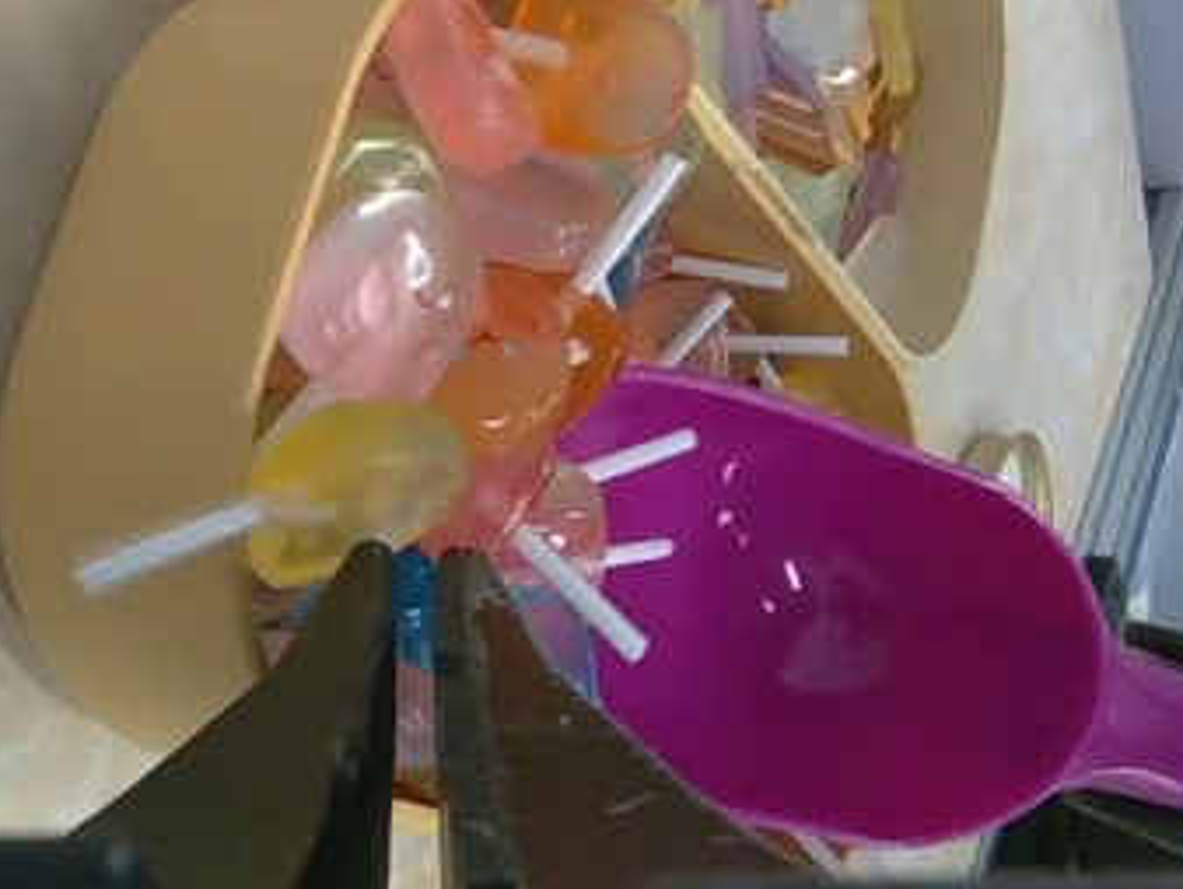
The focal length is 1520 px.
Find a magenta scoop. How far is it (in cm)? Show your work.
Pixel: (880, 687)
Opposite edges: (919, 843), (1049, 525)
Apparent span = sqrt((1049 - 919)**2 + (843 - 525)**2) = 344 px
Physical span ~ 5.2 cm
Distance from the camera = focal length * physical span / apparent span = 1520 * 5.2 / 344 = 23.0 cm
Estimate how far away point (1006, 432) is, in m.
0.485
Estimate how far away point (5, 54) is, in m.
0.169
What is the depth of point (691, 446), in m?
0.230
